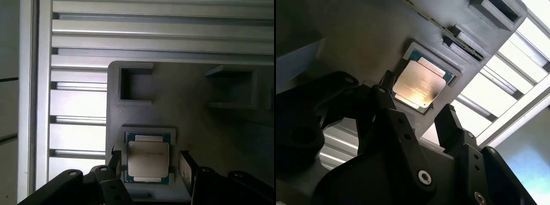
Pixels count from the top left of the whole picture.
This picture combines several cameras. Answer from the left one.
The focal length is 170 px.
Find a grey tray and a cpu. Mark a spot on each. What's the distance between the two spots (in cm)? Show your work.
Grey tray: at (193, 119), depth ~ 18.6 cm
Cpu: at (148, 159), depth ~ 17.4 cm
Offset in the image plane ~ 6.4 cm
Depth offset = 18.6 - 17.4 = 1.2 cm
Total distance = sqrt(offset in the image plane**2 + depth offset**2) = sqrt(6.4**2 + 1.2**2) = 6.5 cm
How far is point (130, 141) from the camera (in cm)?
17.6
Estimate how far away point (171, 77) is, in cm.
18.6
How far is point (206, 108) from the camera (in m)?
0.186
